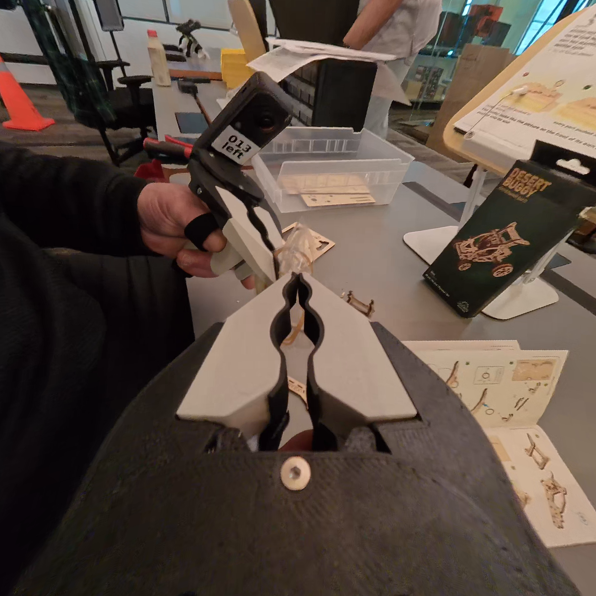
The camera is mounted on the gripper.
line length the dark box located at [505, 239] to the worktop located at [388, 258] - 164mm
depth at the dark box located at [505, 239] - 306mm
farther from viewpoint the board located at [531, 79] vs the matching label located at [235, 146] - the board
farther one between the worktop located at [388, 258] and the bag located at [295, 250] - the worktop
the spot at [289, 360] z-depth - 288mm
